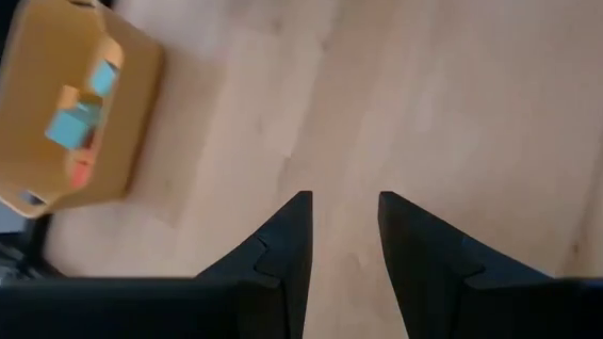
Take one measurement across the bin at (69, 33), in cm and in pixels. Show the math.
Physical span ~ 18.6 cm
Opposite edges: (41, 214), (98, 2)
Apparent span = sqrt((98 - 41)**2 + (214 - 2)**2) = 220 px
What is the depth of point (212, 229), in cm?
30.2
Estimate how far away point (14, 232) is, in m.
0.421
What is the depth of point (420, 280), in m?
0.075
